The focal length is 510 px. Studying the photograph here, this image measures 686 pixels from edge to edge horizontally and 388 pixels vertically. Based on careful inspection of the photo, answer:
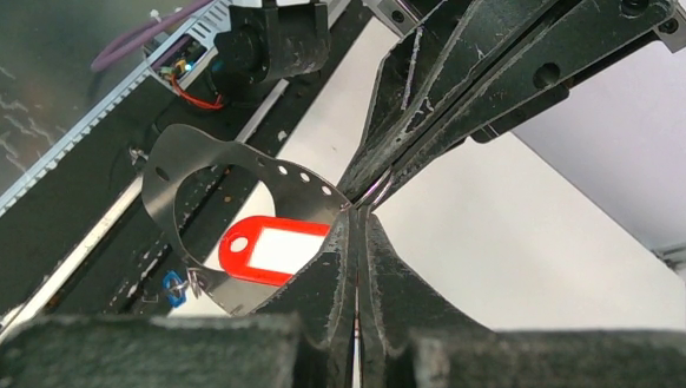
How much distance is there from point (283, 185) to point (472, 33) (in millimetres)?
81

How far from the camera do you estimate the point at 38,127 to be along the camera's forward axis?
44.3 cm

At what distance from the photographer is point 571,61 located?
0.158 meters

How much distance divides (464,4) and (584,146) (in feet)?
2.353

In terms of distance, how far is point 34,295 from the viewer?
40.4cm

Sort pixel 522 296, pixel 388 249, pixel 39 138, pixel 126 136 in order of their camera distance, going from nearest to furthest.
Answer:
pixel 388 249, pixel 39 138, pixel 126 136, pixel 522 296

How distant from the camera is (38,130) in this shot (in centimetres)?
44.3

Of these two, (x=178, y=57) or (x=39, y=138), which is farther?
(x=178, y=57)

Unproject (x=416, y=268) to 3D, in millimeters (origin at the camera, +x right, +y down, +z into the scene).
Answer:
(86, 85, 594)

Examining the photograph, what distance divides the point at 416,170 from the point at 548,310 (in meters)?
0.581

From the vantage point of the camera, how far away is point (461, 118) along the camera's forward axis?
0.169 m

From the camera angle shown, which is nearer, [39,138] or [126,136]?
[39,138]

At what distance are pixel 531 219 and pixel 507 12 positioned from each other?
2.001 feet

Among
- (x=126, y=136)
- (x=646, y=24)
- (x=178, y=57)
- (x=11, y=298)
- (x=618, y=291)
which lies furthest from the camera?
(x=618, y=291)

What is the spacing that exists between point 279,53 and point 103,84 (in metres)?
0.182

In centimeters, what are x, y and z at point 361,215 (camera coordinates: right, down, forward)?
(0.5, 0.6, 14.3)

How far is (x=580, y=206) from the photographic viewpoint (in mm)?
788

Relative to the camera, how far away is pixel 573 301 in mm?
703

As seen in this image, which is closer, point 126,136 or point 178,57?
point 126,136

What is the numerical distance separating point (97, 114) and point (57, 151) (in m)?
0.050

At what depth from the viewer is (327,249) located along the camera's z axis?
0.113 m

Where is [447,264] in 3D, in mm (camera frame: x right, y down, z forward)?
(127, 85, 618)

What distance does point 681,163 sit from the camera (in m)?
0.756
